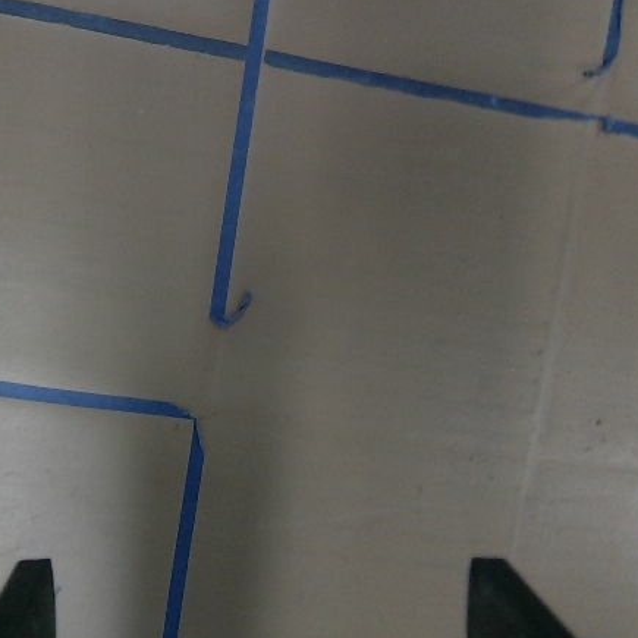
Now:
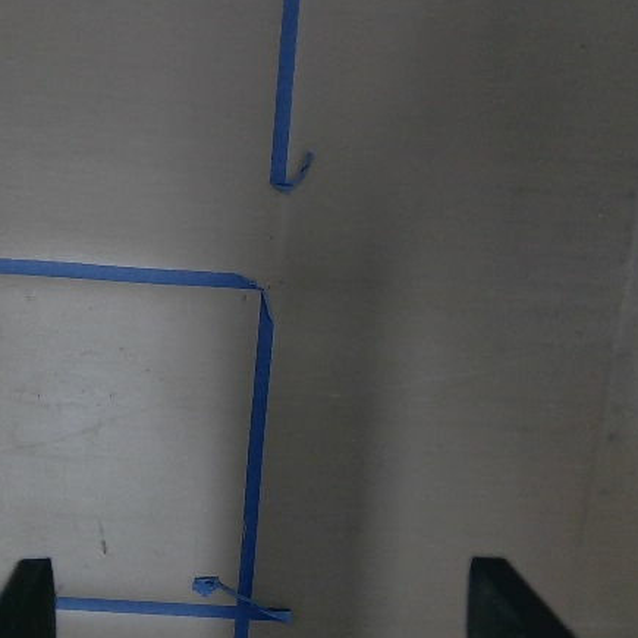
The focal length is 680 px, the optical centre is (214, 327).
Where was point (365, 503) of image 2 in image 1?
[282, 635]
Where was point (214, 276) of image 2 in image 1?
[148, 404]
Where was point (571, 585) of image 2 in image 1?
out of view
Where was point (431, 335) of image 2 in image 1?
[355, 472]
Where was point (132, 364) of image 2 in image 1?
[57, 487]
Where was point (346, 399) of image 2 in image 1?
[270, 531]
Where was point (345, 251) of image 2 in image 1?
[278, 387]
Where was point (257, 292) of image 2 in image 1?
[190, 422]
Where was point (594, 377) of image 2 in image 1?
[502, 519]
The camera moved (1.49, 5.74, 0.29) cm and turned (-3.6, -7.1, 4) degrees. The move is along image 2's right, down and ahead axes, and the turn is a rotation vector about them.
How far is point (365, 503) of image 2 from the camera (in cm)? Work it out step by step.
In image 1: (282, 635)
Lens distortion: small
Corrected for the turn = (282, 635) rotated by (3.6, 7.1, -4) degrees = (386, 583)
Parallax in y = 583 - 503 = 80 px
Pixels from centre = 583 - 327 = 256 px
Depth = (focal length * move down - pixels from centre * move ahead) / parallax = (680 * 5.74 - 256 * 0.29) / 80 = (3903.2 - 74.24) / 80 = 3828.96 / 80 = 47.9 cm
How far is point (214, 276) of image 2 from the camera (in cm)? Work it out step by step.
In image 1: (148, 404)
Lens distortion: small
Corrected for the turn = (148, 404) rotated by (3.6, 7.1, -4) degrees = (237, 362)
Parallax in y = 362 - 276 = 86 px
Pixels from centre = 362 - 327 = 35 px
Depth = (focal length * move down - pixels from centre * move ahead) / parallax = (680 * 5.74 - 35 * 0.29) / 86 = (3903.2 - 10.15) / 86 = 3893.05 / 86 = 45.3 cm
